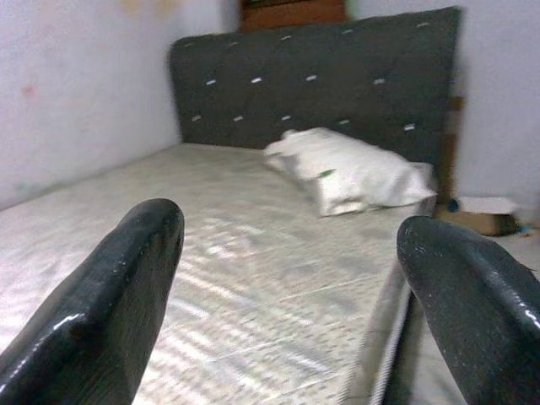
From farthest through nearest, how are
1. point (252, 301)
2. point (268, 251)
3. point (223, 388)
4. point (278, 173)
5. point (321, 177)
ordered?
point (278, 173)
point (321, 177)
point (268, 251)
point (252, 301)
point (223, 388)

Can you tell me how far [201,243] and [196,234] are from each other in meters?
0.046

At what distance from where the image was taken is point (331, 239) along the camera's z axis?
856 mm

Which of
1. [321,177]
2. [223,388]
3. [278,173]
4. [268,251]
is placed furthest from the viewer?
[278,173]

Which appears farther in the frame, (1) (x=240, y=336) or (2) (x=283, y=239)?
(2) (x=283, y=239)

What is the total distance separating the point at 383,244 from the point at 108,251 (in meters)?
0.813

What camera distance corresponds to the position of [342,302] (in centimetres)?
65.3

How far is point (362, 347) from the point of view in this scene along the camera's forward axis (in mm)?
559

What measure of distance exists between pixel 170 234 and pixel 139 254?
0.67 inches

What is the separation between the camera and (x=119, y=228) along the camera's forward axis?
0.270 feet

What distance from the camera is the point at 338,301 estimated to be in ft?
2.152

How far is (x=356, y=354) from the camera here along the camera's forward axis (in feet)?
1.786

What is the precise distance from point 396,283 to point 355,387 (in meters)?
0.277

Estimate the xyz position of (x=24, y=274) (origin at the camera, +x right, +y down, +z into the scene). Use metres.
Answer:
(-0.575, 0.170, 0.791)

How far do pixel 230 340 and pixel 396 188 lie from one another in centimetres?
64.2

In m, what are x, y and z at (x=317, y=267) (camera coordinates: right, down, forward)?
(0.100, 0.146, 0.756)

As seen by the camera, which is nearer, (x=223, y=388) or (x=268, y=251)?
(x=223, y=388)

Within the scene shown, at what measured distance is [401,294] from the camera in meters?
0.726

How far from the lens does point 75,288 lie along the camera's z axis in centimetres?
6.2

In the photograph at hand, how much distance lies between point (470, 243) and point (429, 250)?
0.011 metres

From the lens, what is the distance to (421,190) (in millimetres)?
986

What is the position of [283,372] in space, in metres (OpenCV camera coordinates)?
(0.018, 0.262, 0.524)

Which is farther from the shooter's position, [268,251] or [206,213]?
[206,213]
